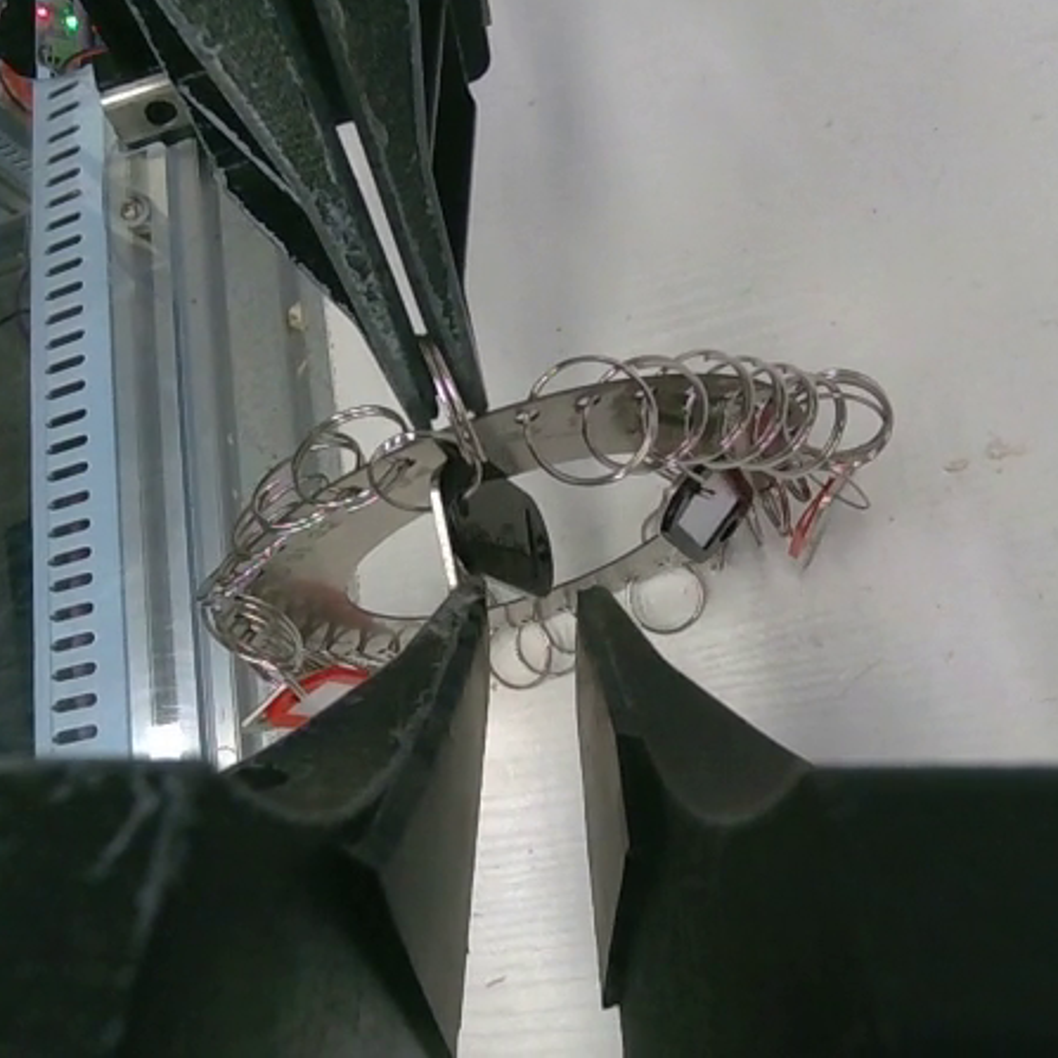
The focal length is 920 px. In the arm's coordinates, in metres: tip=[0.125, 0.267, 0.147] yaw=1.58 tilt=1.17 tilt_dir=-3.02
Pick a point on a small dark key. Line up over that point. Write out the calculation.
Small dark key: at (498, 531)
Spot straight below the gripper: (645, 673)
Error right in the image: about -0.011 m
Error up in the image: about 0.017 m
Image right, in the arm's axes = (cos(yaw), sin(yaw)) = (cos(1.58), sin(1.58)) = (-0.009, 1.000)
Image up, in the arm's axes = (-sin(yaw), cos(yaw)) = (-1.000, -0.009)
Move = error right * image right + error up * image up = -0.011 * (-0.009, 1.000) + 0.017 * (-1.000, -0.009) = (-0.017, -0.011) m
Target = tip + move = (0.125, 0.267) + (-0.017, -0.011) = (0.108, 0.256) m
Distance to move = sqrt((-0.017)^2 + (-0.011)^2) = 0.02025 m
Lined up before moving (within 0.02 m)? 0.02025 >= 0.02, so no
